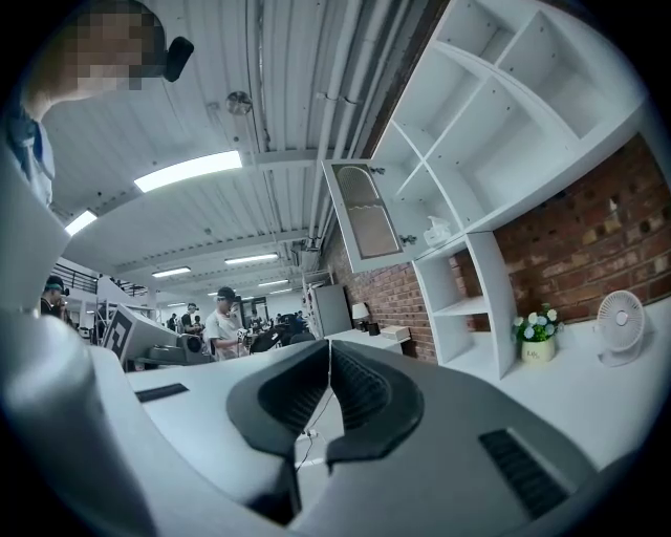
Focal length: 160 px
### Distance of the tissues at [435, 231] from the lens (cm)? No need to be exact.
about 53 centimeters

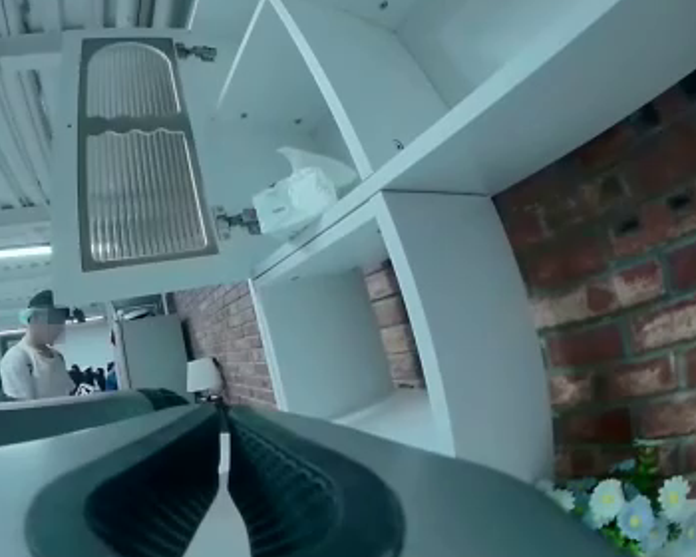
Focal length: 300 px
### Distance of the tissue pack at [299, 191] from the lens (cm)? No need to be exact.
about 32 centimeters

